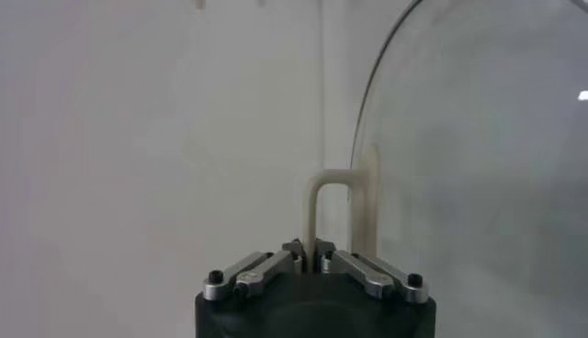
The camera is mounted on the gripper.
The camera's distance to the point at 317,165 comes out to 57.7 centimeters.
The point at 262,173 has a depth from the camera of 56.6 centimeters.
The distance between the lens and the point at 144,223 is 54.5 centimeters.
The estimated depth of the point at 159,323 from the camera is 55.0 centimeters.
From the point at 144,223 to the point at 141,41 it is 32.8 centimeters.
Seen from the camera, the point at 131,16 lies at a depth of 53.8 centimeters.
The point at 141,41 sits 54.1 centimeters from the camera.
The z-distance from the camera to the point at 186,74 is 55.0 centimeters.
